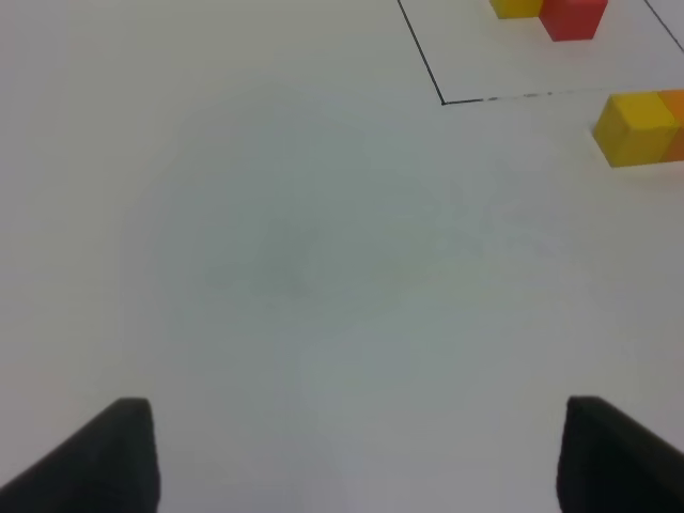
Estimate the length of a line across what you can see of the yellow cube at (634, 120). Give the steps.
Physical span ≈ 5.3 cm
Endpoints: (633, 93), (638, 163)
Span in the image = √((638 - 633)² + (163 - 93)²) = 70 px
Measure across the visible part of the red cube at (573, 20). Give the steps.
Physical span ≈ 5.1 cm
Endpoints: (542, 20), (600, 20)
Span in the image = 600 - 542 = 58 px
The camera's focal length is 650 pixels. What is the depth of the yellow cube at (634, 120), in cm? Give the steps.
Depth = focal length × physical span / span in the image = 650 × 5.3 / 70 = 49.2 cm
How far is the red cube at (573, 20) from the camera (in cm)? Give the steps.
Depth = focal length × physical span / span in the image = 650 × 5.1 / 58 = 57.2 cm
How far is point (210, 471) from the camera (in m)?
0.35
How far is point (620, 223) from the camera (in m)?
0.47
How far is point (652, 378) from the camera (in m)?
0.40
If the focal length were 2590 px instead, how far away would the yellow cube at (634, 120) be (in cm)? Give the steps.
Depth = focal length × physical span / span in the image = 2590 × 5.3 / 70 = 196.1 cm
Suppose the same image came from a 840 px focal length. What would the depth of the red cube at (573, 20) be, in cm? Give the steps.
Depth = focal length × physical span / span in the image = 840 × 5.1 / 58 = 73.9 cm
